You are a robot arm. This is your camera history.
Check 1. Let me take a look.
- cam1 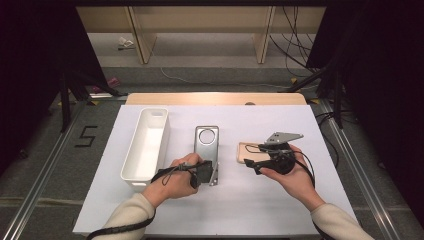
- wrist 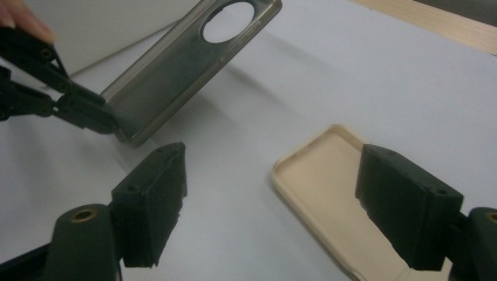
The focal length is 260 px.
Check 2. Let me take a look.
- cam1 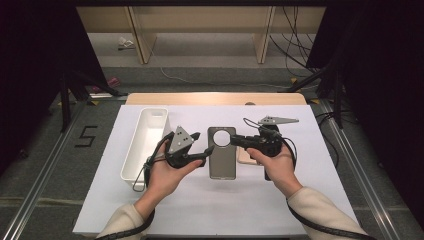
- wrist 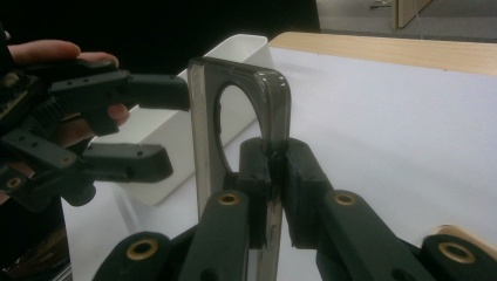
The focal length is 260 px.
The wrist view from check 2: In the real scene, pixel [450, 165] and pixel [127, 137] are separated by 38.9 cm, point to point.
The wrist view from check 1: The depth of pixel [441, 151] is 20.7 cm.
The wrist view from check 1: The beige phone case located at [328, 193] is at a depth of 19.4 cm.
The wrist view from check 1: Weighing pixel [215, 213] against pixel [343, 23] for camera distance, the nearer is pixel [215, 213].
